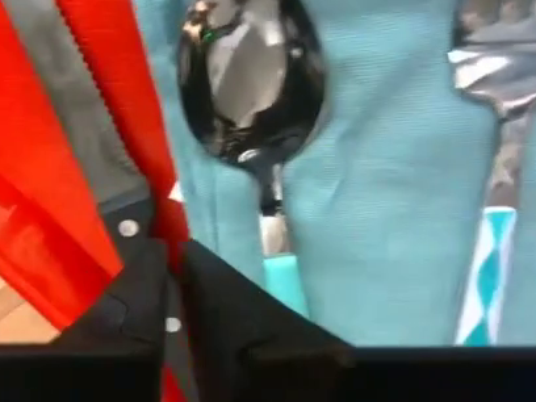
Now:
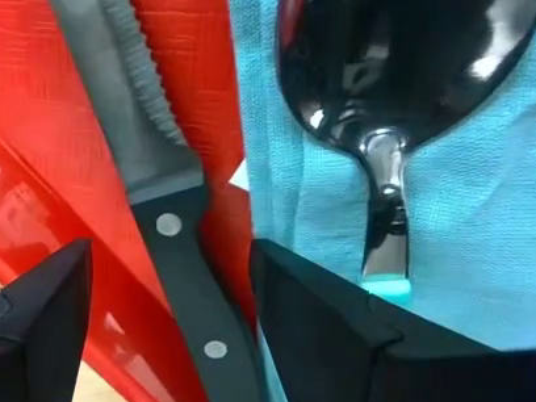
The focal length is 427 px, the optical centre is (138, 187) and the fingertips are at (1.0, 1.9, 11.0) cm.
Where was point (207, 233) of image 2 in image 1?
[155, 233]
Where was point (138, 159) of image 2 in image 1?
[105, 182]
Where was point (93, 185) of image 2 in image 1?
[74, 206]
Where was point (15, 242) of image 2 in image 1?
[21, 253]
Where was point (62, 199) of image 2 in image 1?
[52, 218]
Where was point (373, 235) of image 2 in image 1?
[267, 226]
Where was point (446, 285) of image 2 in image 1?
[319, 257]
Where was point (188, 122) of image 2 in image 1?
[136, 156]
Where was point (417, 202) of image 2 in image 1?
[291, 201]
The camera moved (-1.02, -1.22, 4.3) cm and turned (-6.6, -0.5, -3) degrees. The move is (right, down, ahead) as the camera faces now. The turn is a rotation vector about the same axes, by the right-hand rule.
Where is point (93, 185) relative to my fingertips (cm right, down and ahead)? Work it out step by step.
In image 1: (74, 206)
Lens distortion: small
Corrected for the turn = (74, 206) rotated by (6.6, 0.5, 3) degrees = (78, 153)
Parallax in y = 153 - 185 = -32 px
Pixels from centre = 153 - 187 = -34 px
Depth = (focal length × move down - pixels from centre × move ahead) / parallax = (427 × (-1.22) - (-34) × 4.3) / (-32) = (-520.94 - (-146.2)) / (-32) = -374.74 / (-32) = 11.7 cm
Right of the camera = (x - centre x) × depth / focal length = (93 - 138) × 11.7 / 427 = -1.2 cm
Down from the camera = (y - centre y) × depth / focal length = (185 - 187) × 11.7 / 427 = -0.1 cm
Offset = (right, down, depth) - fingertips = (-1.2, -0.1, 11.7) - (1.0, 1.9, 11.0) = (-2.2, -2.0, 0.7) cm
Between the fingers? maybe
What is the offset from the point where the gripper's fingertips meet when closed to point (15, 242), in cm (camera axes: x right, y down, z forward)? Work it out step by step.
In image 1: (21, 253)
Lens distortion: small
Corrected for the turn = (21, 253) rotated by (6.6, 0.5, 3) degrees = (24, 197)
Parallax in y = 197 - 242 = -45 px
Pixels from centre = 197 - 187 = 10 px
Depth = (focal length × move down - pixels from centre × move ahead) / parallax = (427 × (-1.22) - 10 × 4.3) / (-45) = (-520.94 - 43) / (-45) = -563.94 / (-45) = 12.5 cm
Right of the camera = (x - centre x) × depth / focal length = (15 - 138) × 12.5 / 427 = -3.6 cm
Down from the camera = (y - centre y) × depth / focal length = (242 - 187) × 12.5 / 427 = 1.6 cm
Offset = (right, down, depth) - fingertips = (-3.6, 1.6, 12.5) - (1.0, 1.9, 11.0) = (-4.6, -0.3, 1.5) cm
Between the fingers? no
